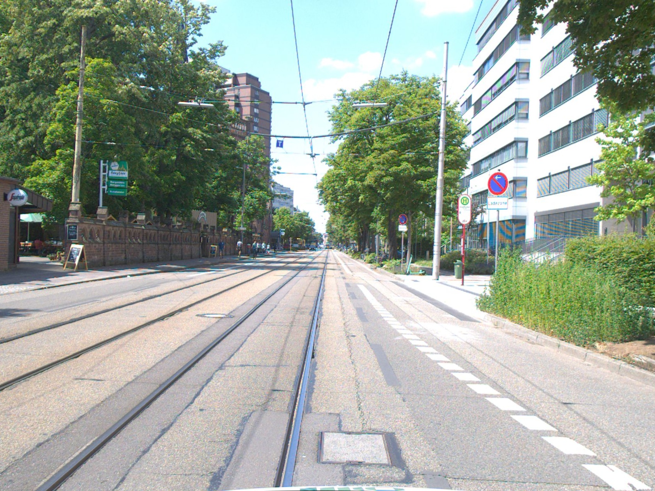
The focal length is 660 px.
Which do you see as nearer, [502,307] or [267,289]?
[502,307]

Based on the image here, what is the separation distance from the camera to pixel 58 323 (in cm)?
1208

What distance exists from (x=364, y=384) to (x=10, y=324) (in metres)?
7.35

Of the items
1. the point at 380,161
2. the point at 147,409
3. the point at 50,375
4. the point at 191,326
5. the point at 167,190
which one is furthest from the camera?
the point at 167,190

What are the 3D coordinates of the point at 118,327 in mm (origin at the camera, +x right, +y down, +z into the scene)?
(-3745, 1392, 11764)

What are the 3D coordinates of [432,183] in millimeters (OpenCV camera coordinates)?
(6043, -3426, 38356)

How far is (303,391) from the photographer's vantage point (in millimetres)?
7138

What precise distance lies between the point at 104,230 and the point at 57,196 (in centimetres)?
340

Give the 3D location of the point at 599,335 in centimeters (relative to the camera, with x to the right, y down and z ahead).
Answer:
(444, 140, 1091)

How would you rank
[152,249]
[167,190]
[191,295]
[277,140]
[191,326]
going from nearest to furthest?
[191,326] < [191,295] < [277,140] < [152,249] < [167,190]

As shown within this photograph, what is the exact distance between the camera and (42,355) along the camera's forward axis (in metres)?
8.69

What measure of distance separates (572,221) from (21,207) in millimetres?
35424

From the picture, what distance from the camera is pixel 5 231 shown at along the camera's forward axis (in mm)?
25137

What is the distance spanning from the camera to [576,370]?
362 inches

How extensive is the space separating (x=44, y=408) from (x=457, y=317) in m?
11.5

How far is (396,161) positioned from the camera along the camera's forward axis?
1515 inches

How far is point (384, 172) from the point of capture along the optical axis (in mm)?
38600

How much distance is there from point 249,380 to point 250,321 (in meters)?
5.78

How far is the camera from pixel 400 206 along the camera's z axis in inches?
1641

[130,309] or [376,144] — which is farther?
[376,144]

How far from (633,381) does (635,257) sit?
10.7m

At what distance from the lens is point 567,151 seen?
47221 millimetres

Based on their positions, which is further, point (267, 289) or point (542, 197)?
point (542, 197)
